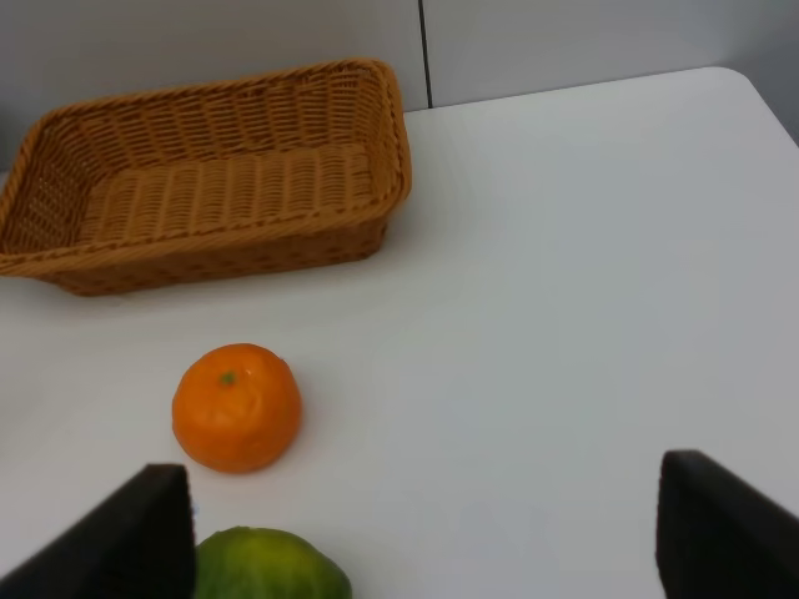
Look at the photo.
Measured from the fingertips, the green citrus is 228 mm away.
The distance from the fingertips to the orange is 304 mm.
